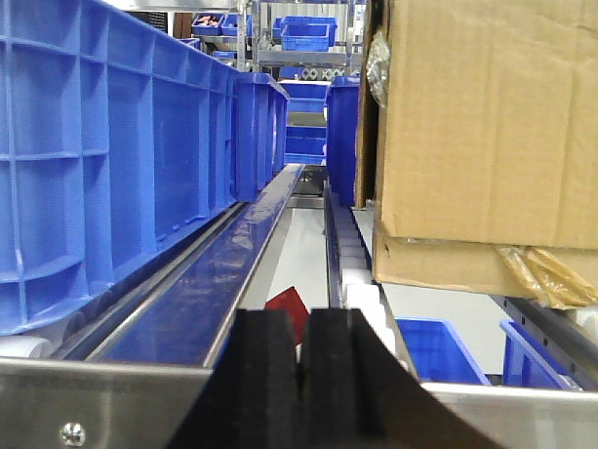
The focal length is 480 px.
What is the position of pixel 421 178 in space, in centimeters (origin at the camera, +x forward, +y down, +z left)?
(30.2, -2.9, -7.7)

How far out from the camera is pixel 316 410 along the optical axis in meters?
0.079

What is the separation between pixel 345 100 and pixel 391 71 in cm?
31.7

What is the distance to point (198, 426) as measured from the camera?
76mm

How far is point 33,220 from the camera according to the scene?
0.749 ft

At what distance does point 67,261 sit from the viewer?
9.69 inches

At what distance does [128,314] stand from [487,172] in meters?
0.230

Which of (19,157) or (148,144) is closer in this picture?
(19,157)

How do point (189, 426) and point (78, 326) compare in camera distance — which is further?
point (78, 326)

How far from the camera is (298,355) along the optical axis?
0.311ft

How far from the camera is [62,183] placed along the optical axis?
0.241 m

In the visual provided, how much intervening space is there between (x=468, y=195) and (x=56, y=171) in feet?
0.760

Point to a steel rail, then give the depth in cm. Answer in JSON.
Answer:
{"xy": [219, 288], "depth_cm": 28.1}

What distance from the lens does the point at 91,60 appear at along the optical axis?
0.245 m

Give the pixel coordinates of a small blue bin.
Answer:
[429,346]

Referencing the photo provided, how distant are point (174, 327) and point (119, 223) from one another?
9.0 centimetres

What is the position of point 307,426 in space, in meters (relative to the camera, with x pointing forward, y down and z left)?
(0.075, 0.031, -0.001)

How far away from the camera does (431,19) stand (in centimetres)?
28.6

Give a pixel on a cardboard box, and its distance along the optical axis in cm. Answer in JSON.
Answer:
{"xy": [493, 121], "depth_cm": 29.0}

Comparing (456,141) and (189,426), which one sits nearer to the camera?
(189,426)
